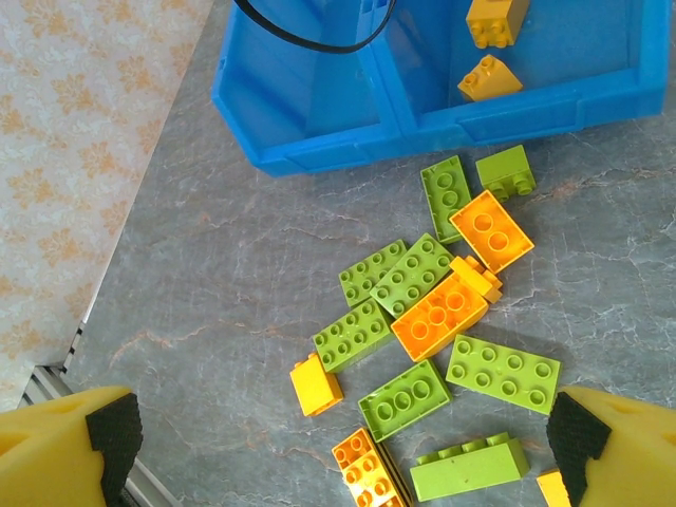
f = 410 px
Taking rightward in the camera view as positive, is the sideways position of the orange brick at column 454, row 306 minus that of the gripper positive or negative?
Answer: positive
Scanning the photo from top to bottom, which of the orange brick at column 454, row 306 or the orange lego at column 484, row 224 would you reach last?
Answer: the orange brick
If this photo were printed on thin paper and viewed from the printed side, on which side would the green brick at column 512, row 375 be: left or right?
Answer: right
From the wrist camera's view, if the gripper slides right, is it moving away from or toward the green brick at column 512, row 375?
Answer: toward
